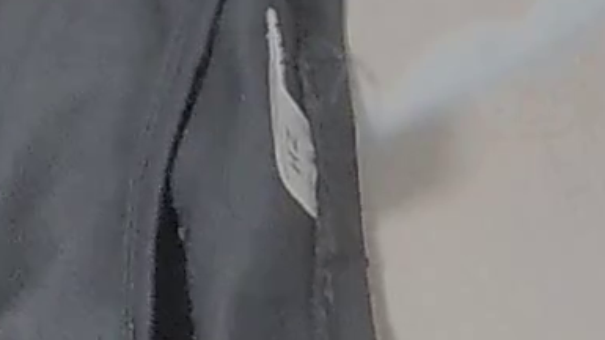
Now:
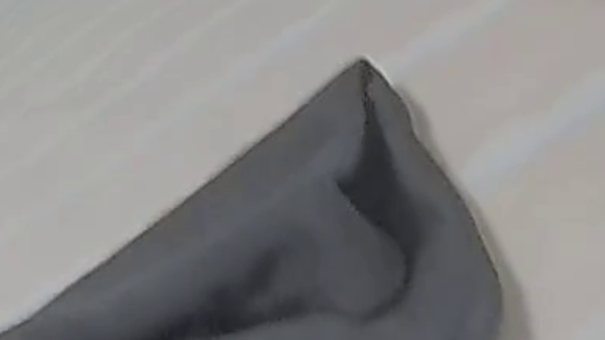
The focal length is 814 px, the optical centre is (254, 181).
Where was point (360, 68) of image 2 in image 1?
out of view
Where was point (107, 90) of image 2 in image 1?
out of view
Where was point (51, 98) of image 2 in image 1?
out of view
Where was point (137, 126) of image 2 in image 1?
out of view
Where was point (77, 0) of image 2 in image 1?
out of view
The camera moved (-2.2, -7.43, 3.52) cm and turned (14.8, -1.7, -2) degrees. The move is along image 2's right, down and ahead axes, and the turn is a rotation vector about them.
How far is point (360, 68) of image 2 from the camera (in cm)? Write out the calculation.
In image 1: out of view, so can't triangulate
Depth by eye ≈ 26.9 cm
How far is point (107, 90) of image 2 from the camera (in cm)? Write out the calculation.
In image 1: out of view, so can't triangulate
Depth by eye ≈ 47.5 cm
